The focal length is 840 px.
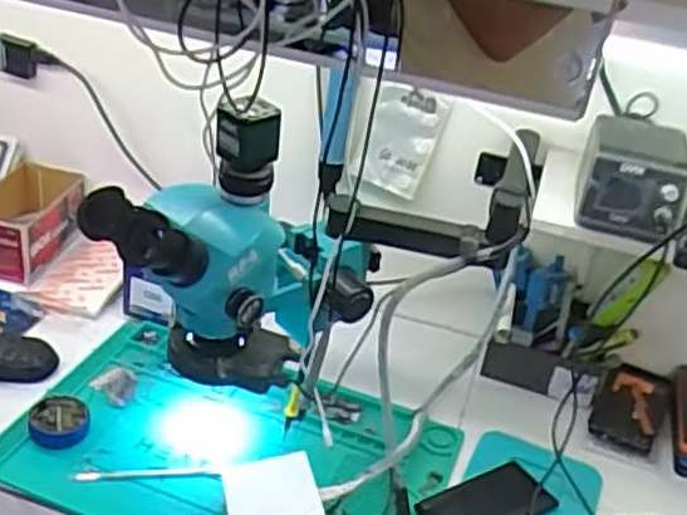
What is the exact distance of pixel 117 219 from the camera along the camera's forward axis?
26.98 inches

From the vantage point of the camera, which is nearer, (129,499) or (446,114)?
(129,499)

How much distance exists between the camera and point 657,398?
1.02m

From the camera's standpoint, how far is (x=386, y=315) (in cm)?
87.6

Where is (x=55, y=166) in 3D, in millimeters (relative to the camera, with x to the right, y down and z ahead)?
(-376, -119, 1092)

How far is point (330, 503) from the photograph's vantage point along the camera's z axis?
789mm

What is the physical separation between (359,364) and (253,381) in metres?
0.16

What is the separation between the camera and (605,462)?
36.69 inches

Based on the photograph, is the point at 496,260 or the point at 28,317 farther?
the point at 28,317

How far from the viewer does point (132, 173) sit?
1048mm

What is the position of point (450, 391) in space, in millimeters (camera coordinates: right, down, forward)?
(125, 156, 985)

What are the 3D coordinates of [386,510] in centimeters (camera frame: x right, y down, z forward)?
(4.2, 25.0, 83.1)

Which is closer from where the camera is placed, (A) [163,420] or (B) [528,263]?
(A) [163,420]

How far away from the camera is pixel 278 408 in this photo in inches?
36.62

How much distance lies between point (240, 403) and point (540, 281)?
387 mm

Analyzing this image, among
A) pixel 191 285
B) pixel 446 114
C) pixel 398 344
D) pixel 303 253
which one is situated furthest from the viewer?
pixel 398 344

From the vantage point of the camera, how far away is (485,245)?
0.82m

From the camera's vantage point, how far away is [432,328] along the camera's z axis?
1.13 m

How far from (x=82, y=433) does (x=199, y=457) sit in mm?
124

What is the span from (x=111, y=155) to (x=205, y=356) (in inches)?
13.86

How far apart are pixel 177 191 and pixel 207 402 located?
0.977ft

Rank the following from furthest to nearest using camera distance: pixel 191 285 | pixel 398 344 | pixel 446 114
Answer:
pixel 398 344, pixel 446 114, pixel 191 285

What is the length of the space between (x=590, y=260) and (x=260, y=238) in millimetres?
432
